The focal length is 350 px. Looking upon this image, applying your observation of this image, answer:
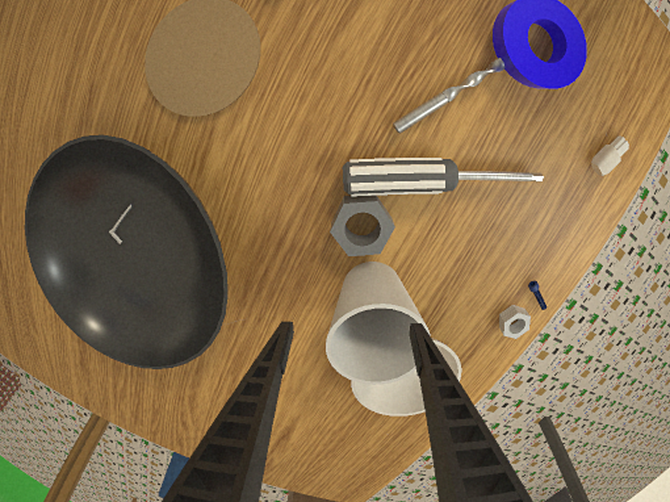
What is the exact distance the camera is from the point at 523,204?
0.244m

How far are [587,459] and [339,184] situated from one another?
9.044 ft

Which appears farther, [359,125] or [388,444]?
[388,444]

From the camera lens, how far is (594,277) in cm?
112.8

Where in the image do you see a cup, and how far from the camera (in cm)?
(372, 331), 26.3 cm

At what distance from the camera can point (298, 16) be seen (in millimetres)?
198

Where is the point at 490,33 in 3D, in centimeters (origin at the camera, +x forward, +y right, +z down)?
(19.4, 10.5, -15.2)

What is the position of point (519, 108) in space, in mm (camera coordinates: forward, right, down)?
(215, 131, -105)

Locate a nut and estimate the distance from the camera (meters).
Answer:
(361,241), 0.250 meters

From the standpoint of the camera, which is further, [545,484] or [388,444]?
[545,484]

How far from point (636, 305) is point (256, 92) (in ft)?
5.760

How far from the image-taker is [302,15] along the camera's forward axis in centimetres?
19.7

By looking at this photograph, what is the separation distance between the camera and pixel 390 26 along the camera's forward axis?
7.81 inches

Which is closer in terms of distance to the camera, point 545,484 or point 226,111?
point 226,111

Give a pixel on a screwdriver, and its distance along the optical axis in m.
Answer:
[415,176], 0.218 m

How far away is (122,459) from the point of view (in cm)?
180.5

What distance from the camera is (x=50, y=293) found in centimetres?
24.3

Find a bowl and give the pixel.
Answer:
[134, 279]

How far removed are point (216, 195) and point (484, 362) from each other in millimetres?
284

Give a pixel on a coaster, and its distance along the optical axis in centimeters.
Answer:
(202, 57), 20.6 centimeters

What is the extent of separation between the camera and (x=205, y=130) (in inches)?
9.10

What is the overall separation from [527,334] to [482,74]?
0.236m
